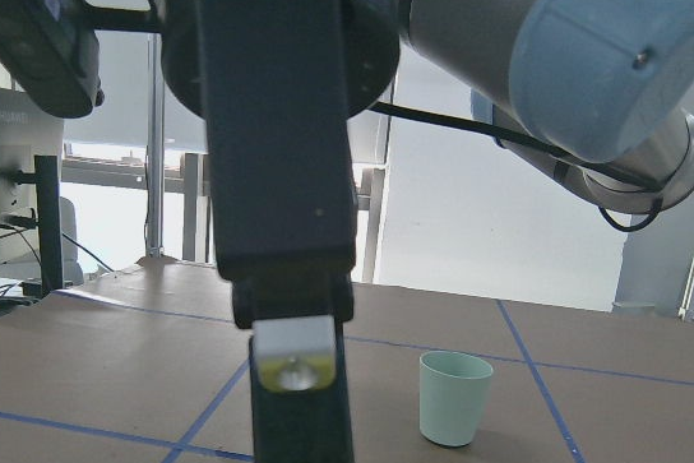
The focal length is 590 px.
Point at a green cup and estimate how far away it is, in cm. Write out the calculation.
Pixel: (456, 378)
Opposite edges: (456, 352), (456, 445)
Size in pixels = 445 - 352 = 93 px
Real size ≈ 10.1 cm
Depth = focal length · real size / size in pixels = 590 · 10.1 / 93 = 64.1 cm
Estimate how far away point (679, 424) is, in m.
0.737
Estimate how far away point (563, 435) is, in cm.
67.8
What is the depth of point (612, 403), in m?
0.781
